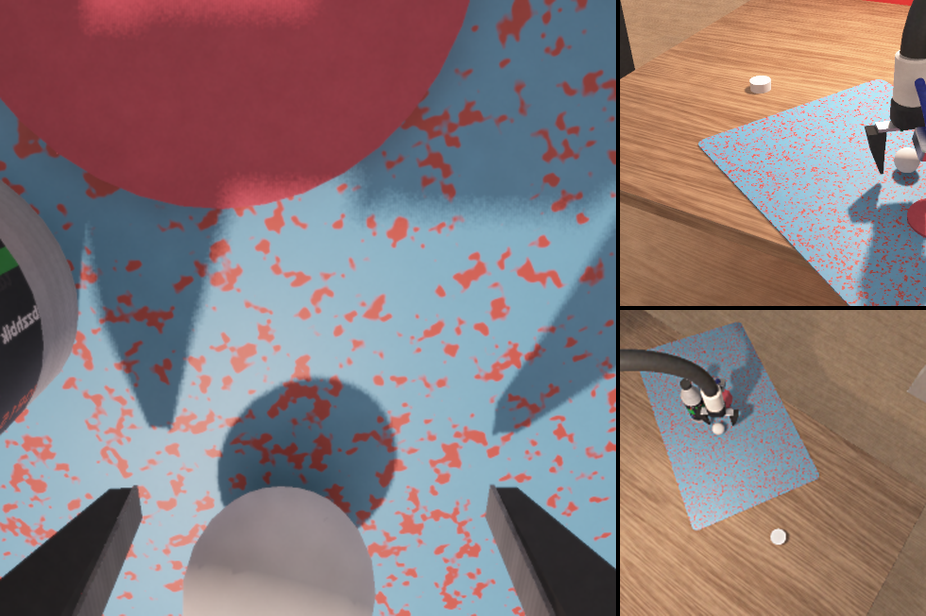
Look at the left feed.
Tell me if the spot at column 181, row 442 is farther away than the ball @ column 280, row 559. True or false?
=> true
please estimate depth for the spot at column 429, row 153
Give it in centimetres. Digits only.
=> 9.8
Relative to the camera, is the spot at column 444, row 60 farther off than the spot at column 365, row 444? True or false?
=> false
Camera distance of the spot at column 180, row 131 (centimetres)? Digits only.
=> 9.4
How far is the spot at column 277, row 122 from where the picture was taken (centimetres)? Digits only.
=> 9.3
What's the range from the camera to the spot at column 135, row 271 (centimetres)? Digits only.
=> 10.8
